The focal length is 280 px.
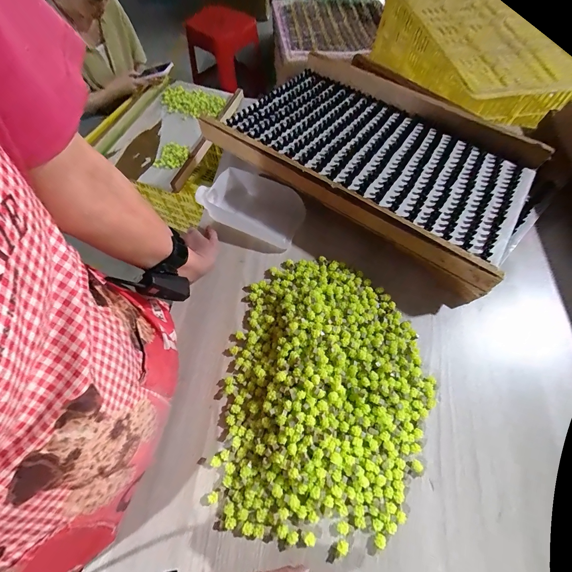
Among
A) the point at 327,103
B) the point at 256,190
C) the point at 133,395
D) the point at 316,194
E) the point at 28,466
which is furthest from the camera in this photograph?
the point at 327,103

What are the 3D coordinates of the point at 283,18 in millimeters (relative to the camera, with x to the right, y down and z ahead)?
(-11, -1088, 1144)

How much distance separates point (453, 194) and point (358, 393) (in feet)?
1.37

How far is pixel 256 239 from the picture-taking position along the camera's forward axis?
21.27 inches

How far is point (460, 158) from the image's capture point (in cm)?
61.5

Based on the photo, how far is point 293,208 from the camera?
0.54 meters

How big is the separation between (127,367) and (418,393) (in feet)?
1.27

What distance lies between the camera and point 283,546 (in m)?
0.34

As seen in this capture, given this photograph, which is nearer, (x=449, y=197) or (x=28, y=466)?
(x=28, y=466)

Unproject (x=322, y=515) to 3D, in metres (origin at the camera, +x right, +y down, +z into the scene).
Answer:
(0.046, 0.288, 0.352)

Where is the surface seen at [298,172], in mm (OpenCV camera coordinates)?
(23, -197, 489)

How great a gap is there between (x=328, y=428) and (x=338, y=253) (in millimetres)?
329

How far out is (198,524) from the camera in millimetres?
354

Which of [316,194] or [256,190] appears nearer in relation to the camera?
[316,194]

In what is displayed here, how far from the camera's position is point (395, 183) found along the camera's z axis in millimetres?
541

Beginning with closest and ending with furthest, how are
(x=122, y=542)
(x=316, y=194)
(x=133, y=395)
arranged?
(x=133, y=395), (x=122, y=542), (x=316, y=194)

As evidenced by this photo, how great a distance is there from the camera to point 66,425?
0.22 metres

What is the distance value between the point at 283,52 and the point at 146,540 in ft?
4.92

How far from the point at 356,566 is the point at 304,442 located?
149mm

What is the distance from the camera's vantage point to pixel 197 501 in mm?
364

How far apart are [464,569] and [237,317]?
1.439ft

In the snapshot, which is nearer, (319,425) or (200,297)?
(319,425)

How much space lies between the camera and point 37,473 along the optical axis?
209 millimetres
